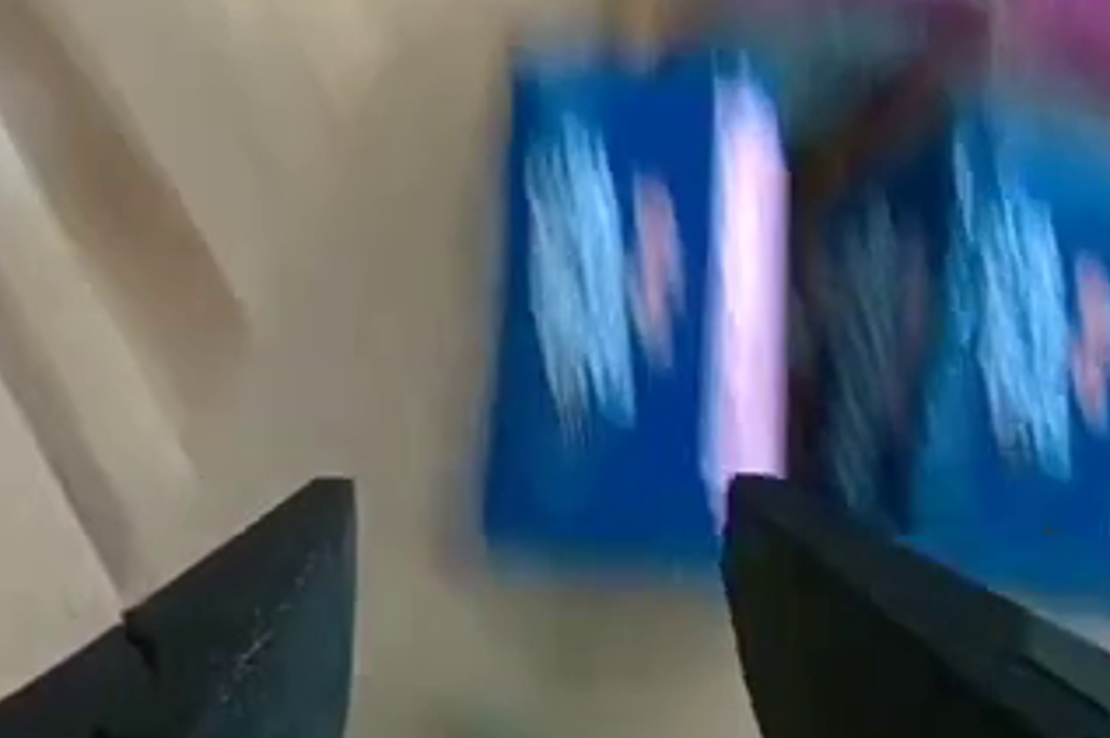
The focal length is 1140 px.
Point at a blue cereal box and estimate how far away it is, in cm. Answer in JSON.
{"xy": [642, 330], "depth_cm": 15.9}
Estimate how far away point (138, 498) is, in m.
0.41
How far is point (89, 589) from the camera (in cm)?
39.7
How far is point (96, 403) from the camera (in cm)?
41.2
